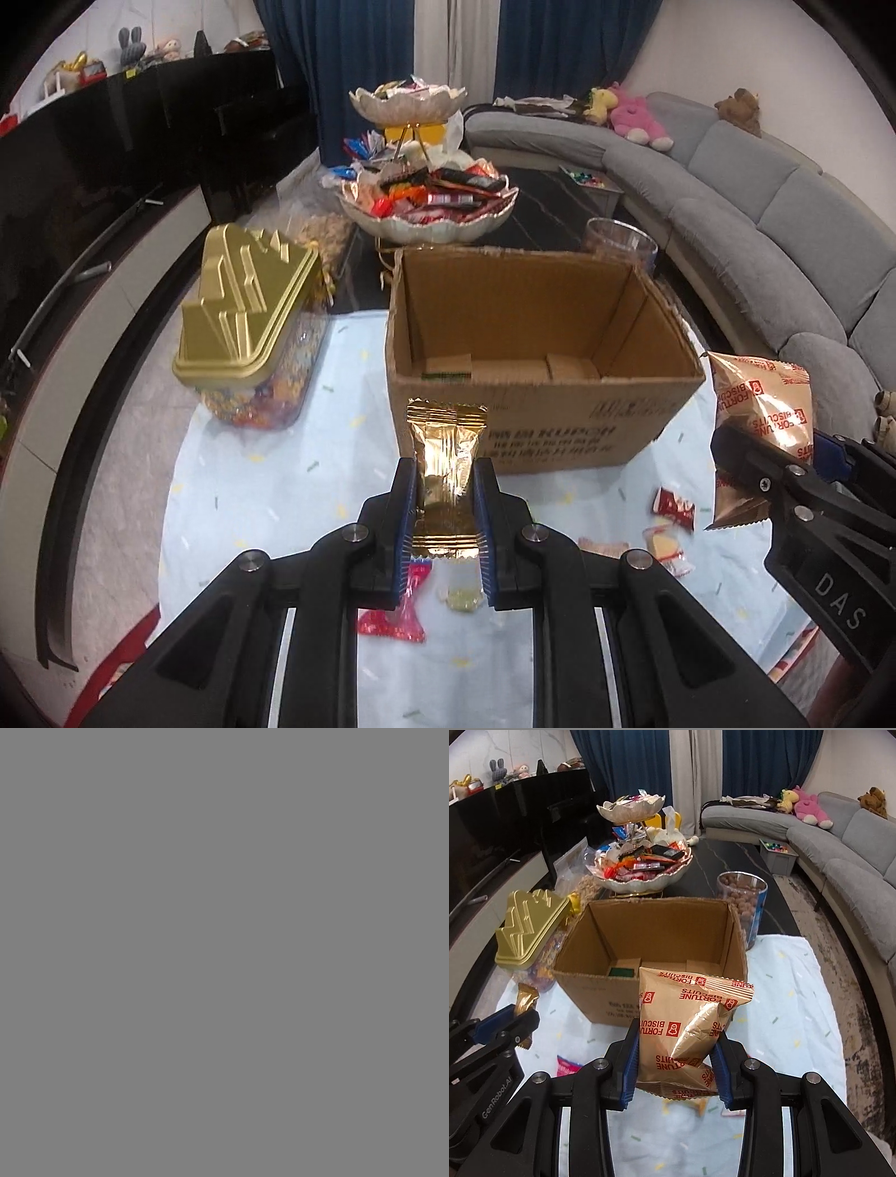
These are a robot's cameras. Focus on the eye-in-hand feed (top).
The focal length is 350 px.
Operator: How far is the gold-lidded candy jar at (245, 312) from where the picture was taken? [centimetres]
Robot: Approximately 26.8 cm.
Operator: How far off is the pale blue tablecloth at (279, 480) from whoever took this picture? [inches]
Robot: It's about 12.0 in away.
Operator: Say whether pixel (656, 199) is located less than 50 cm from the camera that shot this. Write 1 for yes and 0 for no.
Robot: 0
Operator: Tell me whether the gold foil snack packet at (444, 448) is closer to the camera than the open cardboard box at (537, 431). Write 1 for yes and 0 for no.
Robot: 1
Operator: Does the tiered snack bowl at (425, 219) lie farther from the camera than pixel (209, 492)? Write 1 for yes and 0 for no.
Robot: 1
